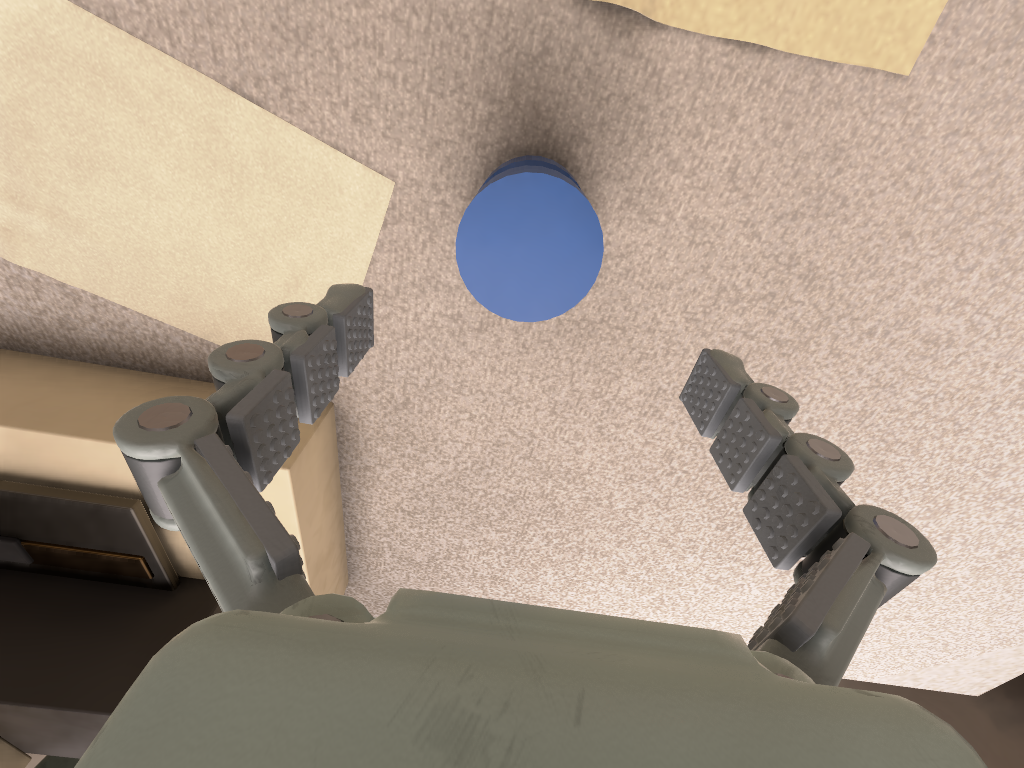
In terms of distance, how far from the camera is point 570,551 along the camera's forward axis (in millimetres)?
454

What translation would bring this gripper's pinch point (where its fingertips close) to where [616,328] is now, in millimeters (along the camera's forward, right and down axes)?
(154, 69, -27)

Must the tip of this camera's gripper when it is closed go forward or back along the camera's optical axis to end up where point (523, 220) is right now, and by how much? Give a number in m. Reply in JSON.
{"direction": "forward", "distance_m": 0.037}

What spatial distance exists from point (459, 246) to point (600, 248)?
6.6 cm

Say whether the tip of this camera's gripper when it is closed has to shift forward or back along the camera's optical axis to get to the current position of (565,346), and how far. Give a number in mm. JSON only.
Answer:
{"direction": "forward", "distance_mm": 164}

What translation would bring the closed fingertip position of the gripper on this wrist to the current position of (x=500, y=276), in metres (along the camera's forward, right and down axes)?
(0.052, -0.014, -0.039)

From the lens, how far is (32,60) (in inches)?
8.94

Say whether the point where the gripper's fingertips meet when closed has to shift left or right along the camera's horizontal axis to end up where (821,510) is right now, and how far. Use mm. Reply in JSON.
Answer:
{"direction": "right", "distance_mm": 58}

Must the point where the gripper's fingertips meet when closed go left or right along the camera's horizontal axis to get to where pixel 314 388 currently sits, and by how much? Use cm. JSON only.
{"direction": "left", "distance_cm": 6.0}

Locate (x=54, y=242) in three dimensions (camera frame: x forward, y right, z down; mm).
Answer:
(284, -317, -98)

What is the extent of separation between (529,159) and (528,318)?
89mm

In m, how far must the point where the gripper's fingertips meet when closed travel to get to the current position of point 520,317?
0.067

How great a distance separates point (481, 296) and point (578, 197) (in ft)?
0.211

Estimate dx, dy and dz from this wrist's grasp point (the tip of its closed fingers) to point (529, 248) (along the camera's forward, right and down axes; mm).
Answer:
(44, 0, -50)

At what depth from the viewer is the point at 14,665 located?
29.7 centimetres

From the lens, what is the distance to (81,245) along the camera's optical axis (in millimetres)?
284

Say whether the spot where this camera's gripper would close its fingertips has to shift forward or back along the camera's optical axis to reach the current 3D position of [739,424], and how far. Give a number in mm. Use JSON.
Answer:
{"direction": "back", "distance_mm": 30}

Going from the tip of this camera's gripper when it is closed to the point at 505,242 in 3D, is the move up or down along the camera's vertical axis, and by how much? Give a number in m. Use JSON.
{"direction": "up", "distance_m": 0.052}

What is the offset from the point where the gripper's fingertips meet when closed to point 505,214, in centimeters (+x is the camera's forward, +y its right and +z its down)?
(3.6, -1.2, -6.2)

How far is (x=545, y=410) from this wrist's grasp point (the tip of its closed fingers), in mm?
203
